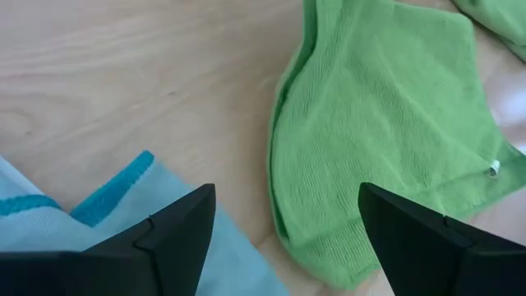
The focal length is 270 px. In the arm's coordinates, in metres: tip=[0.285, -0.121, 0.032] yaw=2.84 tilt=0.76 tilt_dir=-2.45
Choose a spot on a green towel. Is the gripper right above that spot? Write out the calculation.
Green towel: pixel (370, 123)
Spot straight below the gripper: (246, 203)
Offset right in the image ≈ 0.095 m
Offset up in the image ≈ 0.060 m
Image right, in the arm's axes = (cos(yaw), sin(yaw)) = (cos(2.84), sin(2.84)) = (-0.955, 0.297)
Image up, in the arm's axes = (-sin(yaw), cos(yaw)) = (-0.297, -0.955)
Move = offset right × image right + offset up × image up = 0.095 × (-0.955, 0.297) + 0.060 × (-0.297, -0.955) = (-0.109, -0.029) m
Target = tip + move = (0.285, -0.121) + (-0.109, -0.029) = (0.176, -0.150) m
Distance to move = √((-0.109)² + (-0.029)²) = 0.113 m
Lined up (within 0.02 m)? 0.113 ≥ 0.02, so no
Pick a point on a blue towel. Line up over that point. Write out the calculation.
Blue towel: pixel (50, 222)
Spot straight below the gripper: (246, 203)
Offset right in the image ≈ -0.083 m
Offset up in the image ≈ -0.010 m
Image right, in the arm's axes = (cos(yaw), sin(yaw)) = (cos(2.84), sin(2.84)) = (-0.955, 0.297)
Image up, in the arm's axes = (-sin(yaw), cos(yaw)) = (-0.297, -0.955)
Move = offset right × image right + offset up × image up = -0.083 × (-0.955, 0.297) + (-0.010) × (-0.297, -0.955) = (0.082, -0.015) m
Target = tip + move = (0.285, -0.121) + (0.082, -0.015) = (0.367, -0.136) m
Distance to move = √(0.082² + (-0.015)²) = 0.083 m
Lined up already (within 0.02 m)? 0.083 ≥ 0.02, so no
